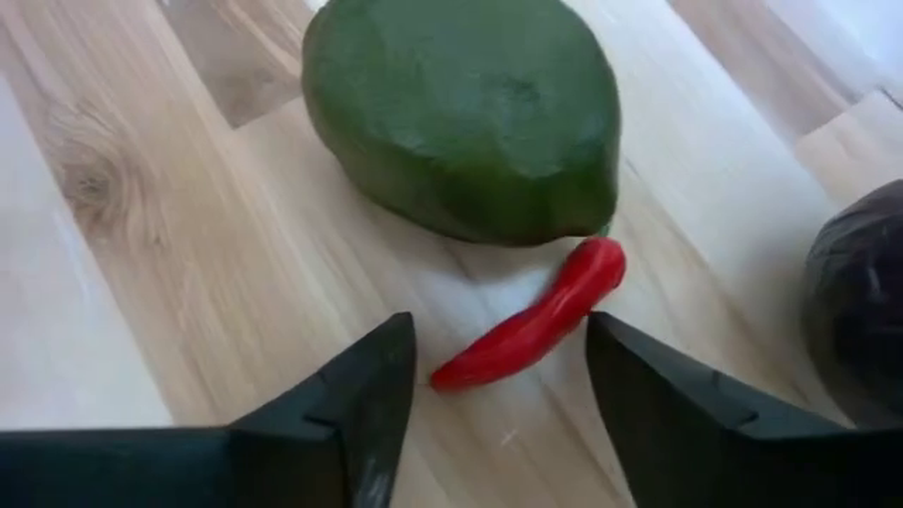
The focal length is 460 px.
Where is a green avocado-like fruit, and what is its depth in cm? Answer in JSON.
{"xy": [466, 115], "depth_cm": 7.9}
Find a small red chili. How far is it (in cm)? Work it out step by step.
Pixel: (534, 328)
Opposite edges: (457, 392), (621, 248)
Size in pixels = √((621 − 457)² + (392 − 248)²) = 218 px
Real size ≈ 5.0 cm
Distance = focal length × real size ÷ size in pixels = 460 × 5.0 ÷ 218 = 10.6 cm
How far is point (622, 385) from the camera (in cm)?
8.8
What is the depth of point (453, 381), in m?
0.10
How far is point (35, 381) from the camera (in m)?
0.10
